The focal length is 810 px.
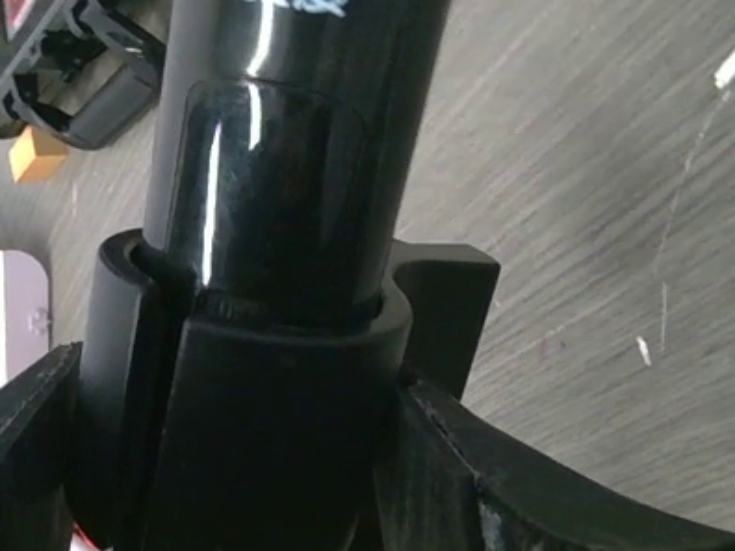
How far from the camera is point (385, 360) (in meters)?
0.121

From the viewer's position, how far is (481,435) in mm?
108

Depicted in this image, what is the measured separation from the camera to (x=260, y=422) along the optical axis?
0.368ft

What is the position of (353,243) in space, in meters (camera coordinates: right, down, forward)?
(-0.002, -0.004, 0.114)

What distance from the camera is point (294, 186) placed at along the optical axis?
0.351 feet

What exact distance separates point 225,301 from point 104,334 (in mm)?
19

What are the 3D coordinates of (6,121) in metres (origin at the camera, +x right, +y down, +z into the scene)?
(-0.252, -0.108, 0.531)

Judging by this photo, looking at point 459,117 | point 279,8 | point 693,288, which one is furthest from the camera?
point 459,117

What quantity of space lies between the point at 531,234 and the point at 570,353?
4.1 centimetres

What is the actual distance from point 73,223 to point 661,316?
0.429 m

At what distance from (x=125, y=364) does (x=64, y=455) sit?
19mm

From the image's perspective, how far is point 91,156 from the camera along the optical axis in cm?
51.9

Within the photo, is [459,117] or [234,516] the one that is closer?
[234,516]

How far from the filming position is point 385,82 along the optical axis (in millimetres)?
106

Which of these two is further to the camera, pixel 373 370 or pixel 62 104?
pixel 62 104

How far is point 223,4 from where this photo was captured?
0.101m

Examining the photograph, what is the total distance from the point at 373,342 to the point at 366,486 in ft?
0.096

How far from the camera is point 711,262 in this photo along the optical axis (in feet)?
0.782

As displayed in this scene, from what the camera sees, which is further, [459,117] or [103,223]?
[103,223]

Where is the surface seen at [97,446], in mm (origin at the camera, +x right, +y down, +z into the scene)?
(-41, 26, 116)

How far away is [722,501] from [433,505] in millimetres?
175

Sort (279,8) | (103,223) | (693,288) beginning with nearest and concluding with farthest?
(279,8) → (693,288) → (103,223)

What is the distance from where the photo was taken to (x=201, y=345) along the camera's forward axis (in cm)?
10.7
